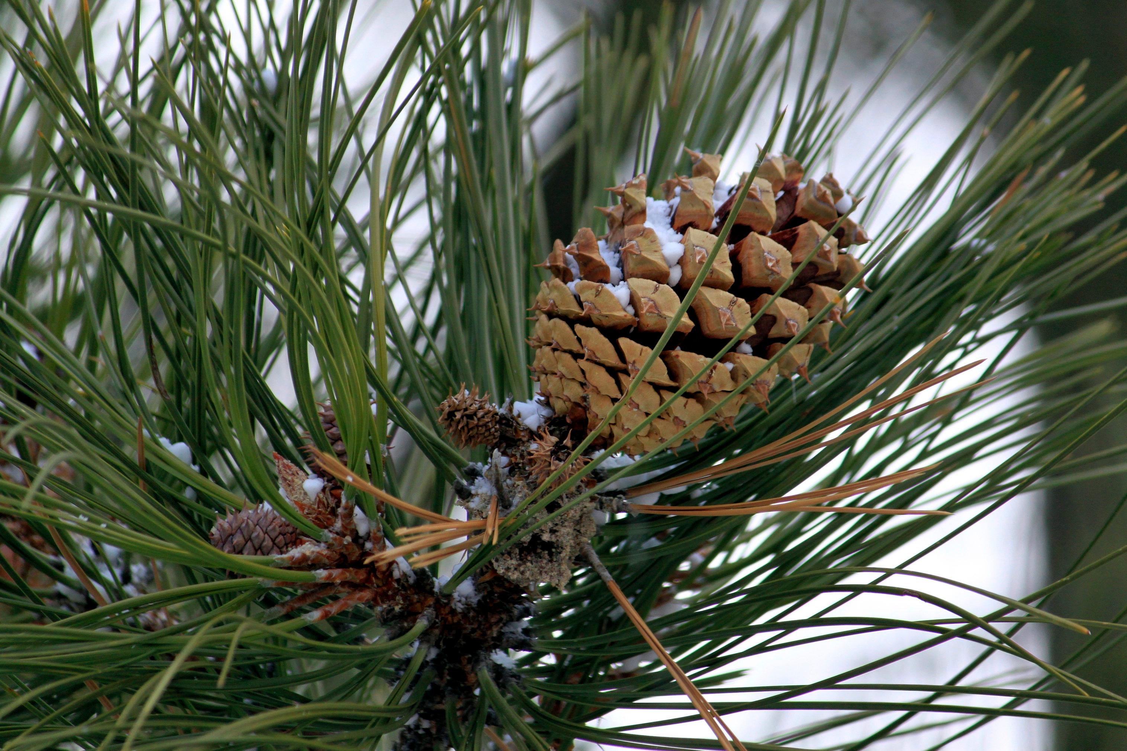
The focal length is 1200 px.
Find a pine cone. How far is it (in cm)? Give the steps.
Pixel: (657, 280)
Edges: (542, 388), (850, 199)
Apparent size = sqrt((850 - 542)**2 + (388 - 199)**2) = 361 px
Actual size ~ 9.7 cm
Depth = focal length * actual size / apparent size = 1200 * 9.7 / 361 = 32.2 cm
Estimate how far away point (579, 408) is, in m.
0.327
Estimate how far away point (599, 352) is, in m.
0.312
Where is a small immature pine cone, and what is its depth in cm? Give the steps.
Pixel: (254, 533)
Edges: (211, 533), (298, 533)
Apparent size = 298 - 211 = 87 px
Actual size ~ 2.2 cm
Depth = focal length * actual size / apparent size = 1200 * 2.2 / 87 = 30.3 cm
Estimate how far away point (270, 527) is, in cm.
31.0
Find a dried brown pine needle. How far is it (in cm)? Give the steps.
Pixel: (799, 438)
Edges: (627, 495), (988, 381)
Apparent size = sqrt((988 - 627)**2 + (495 - 381)**2) = 379 px
Actual size ~ 10.3 cm
Depth = focal length * actual size / apparent size = 1200 * 10.3 / 379 = 32.6 cm
